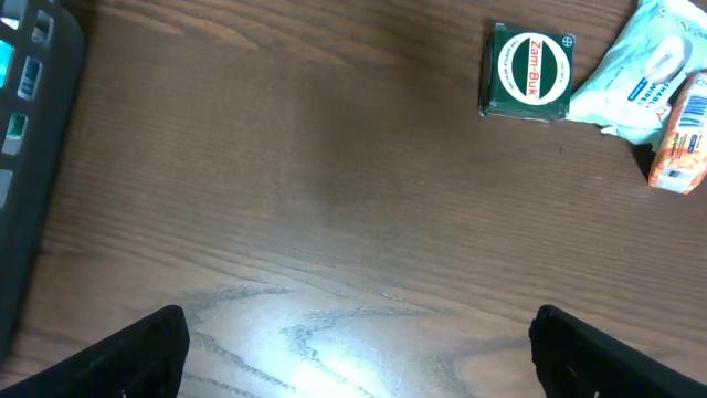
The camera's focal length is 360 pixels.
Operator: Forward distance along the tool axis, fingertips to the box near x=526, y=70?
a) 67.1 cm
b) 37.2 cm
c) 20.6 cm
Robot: c
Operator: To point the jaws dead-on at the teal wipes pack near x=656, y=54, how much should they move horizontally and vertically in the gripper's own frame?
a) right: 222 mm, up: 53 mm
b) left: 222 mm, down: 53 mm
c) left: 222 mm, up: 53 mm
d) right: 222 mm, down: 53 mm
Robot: a
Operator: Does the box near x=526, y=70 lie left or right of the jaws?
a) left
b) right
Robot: b
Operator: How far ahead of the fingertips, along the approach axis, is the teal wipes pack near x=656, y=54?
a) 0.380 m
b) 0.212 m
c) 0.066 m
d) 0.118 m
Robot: b
